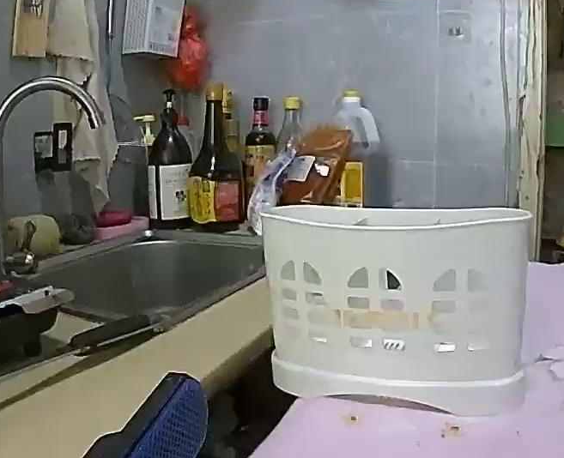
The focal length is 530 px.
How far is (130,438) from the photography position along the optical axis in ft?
0.299

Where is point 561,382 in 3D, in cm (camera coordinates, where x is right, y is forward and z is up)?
(19.8, 33.2, -11.4)

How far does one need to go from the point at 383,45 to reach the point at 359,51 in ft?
0.164

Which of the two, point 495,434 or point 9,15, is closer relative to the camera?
point 495,434

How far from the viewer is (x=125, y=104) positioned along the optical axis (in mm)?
1023

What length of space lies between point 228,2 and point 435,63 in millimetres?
496

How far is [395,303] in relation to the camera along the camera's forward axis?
0.323m

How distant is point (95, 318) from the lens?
1.693 feet

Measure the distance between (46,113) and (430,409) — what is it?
2.629 ft

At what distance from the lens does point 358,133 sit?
37.45 inches

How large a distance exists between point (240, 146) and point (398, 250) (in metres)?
0.833

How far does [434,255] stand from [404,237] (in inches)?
0.84

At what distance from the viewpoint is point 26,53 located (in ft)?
2.540

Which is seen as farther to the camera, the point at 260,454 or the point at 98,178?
the point at 98,178

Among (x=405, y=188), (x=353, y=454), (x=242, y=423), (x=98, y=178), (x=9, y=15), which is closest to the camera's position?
(x=353, y=454)

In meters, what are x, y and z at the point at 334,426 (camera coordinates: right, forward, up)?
(0.029, 0.316, -0.124)

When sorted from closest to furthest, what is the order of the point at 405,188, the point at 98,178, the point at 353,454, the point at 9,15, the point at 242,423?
1. the point at 353,454
2. the point at 242,423
3. the point at 9,15
4. the point at 98,178
5. the point at 405,188

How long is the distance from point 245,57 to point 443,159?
1.597 ft

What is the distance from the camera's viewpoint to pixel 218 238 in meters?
0.907

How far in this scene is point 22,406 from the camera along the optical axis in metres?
0.336

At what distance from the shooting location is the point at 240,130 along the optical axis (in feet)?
3.716

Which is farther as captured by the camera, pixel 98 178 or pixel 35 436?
pixel 98 178

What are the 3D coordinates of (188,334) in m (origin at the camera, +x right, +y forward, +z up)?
(-0.089, 0.476, -0.095)
